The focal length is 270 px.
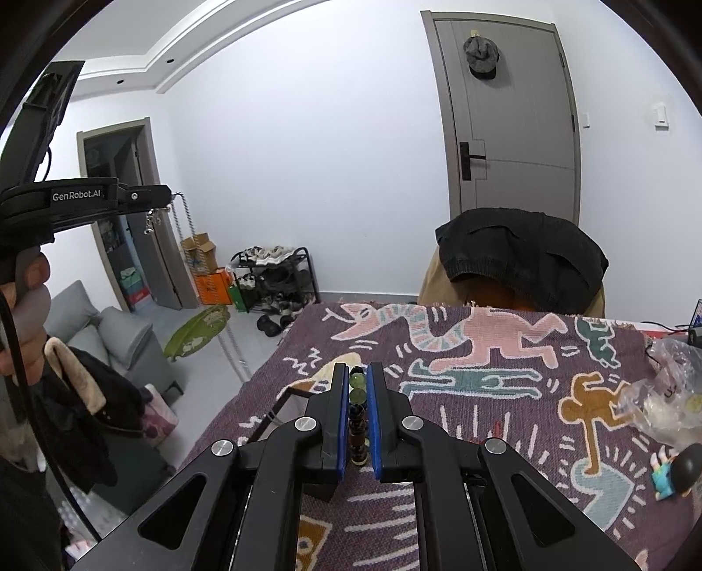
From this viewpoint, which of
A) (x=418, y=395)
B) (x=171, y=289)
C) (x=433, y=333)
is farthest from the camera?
(x=171, y=289)

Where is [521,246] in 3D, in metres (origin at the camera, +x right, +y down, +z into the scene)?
(0.419, -0.142, 0.582)

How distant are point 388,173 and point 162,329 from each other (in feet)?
8.060

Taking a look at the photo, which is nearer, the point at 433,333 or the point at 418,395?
the point at 418,395

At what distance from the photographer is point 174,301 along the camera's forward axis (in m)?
2.486

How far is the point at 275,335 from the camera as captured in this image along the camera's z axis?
1.860 metres

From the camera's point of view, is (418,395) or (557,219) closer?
(418,395)

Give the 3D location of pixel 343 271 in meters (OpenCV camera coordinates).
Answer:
(-0.084, -0.227, 1.987)

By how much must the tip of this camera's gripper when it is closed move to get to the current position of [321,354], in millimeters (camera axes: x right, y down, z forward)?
(-62, 58, 358)

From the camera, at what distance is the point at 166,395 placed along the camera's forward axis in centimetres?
137.9

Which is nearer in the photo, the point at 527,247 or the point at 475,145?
the point at 527,247

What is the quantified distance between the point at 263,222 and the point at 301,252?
40.5 centimetres

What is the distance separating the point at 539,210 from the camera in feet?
4.319

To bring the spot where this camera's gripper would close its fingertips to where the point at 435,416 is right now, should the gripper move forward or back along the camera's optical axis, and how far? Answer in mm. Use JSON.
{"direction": "forward", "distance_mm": 205}

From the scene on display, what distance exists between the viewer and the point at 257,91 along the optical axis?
55.38 inches

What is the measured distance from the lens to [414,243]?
1.711 meters

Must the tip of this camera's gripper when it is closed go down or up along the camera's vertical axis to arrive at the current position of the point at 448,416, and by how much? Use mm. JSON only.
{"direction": "down", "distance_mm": 118}

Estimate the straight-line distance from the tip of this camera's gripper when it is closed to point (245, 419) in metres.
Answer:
0.318

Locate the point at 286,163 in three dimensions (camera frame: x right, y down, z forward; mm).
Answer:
(-479, -963, 1662)

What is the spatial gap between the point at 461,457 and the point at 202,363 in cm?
198.8

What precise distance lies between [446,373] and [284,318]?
5.350 feet

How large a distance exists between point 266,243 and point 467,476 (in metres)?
2.184

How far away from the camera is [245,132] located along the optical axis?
5.248 ft

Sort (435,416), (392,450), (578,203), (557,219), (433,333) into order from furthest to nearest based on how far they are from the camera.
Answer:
1. (578,203)
2. (557,219)
3. (433,333)
4. (435,416)
5. (392,450)

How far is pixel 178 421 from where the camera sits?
1214 millimetres

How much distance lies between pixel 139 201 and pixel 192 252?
251.4 centimetres

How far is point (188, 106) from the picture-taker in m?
1.550
